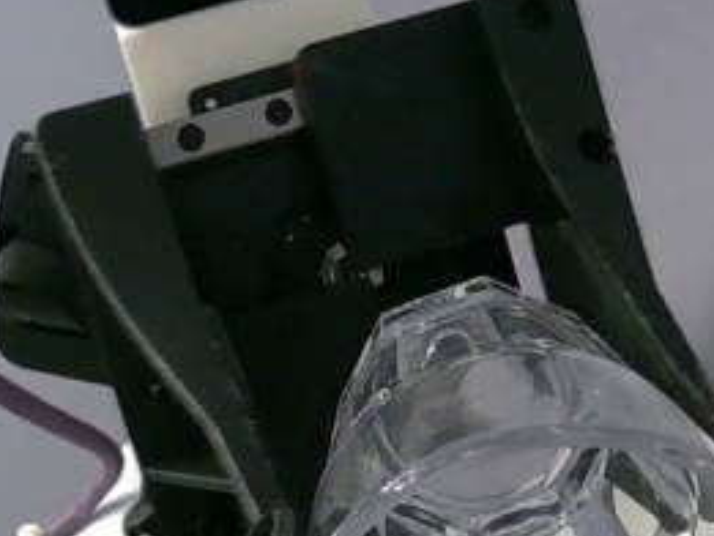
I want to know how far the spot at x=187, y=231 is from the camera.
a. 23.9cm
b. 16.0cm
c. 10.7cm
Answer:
a.
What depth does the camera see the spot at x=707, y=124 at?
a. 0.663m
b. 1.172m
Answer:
a.
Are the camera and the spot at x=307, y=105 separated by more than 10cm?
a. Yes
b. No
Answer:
a.
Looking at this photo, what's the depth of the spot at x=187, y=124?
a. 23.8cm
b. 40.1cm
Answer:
a.
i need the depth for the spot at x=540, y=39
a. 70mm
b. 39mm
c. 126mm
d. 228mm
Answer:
d.
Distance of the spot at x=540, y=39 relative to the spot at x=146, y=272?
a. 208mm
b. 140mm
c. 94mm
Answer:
c.
